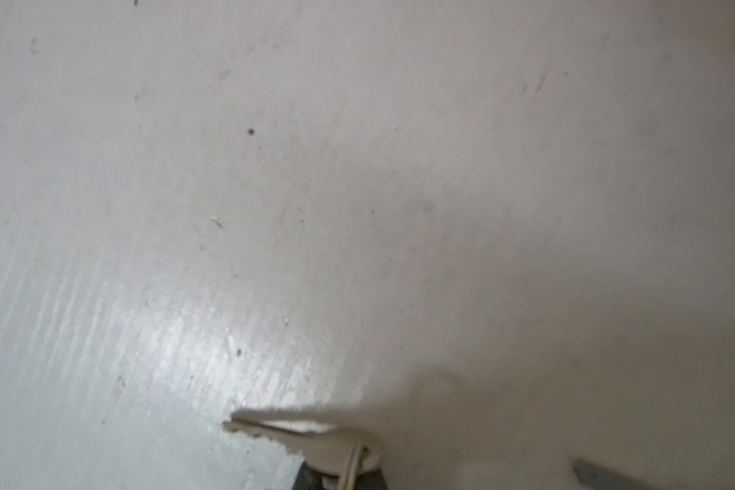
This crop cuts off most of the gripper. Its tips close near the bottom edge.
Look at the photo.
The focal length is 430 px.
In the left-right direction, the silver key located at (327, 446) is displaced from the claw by 0.2 cm left.
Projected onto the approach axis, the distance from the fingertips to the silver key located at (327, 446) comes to 0.8 cm.
